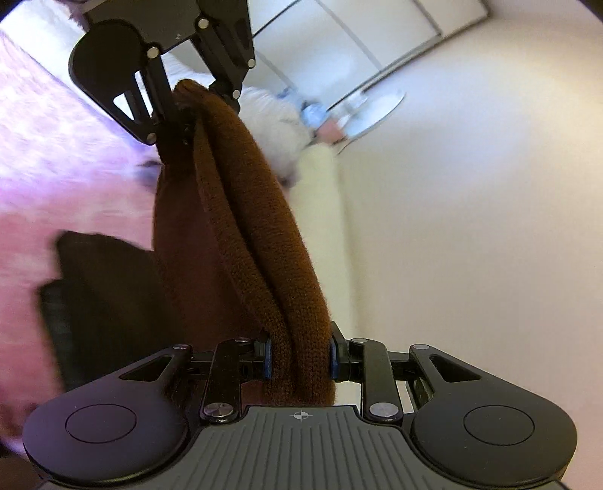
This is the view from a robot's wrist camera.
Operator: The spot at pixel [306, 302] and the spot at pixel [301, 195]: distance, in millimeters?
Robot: Looks like 827 mm.
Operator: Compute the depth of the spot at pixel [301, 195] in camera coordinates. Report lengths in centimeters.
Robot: 90.5 cm from the camera.
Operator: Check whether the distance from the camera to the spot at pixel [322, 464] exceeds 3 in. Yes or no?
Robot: no
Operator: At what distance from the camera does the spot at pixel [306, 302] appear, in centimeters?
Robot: It's about 11.2 cm away.
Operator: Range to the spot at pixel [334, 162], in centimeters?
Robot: Looks like 132.0 cm.
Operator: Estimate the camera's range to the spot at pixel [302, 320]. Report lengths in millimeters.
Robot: 110 mm from the camera.
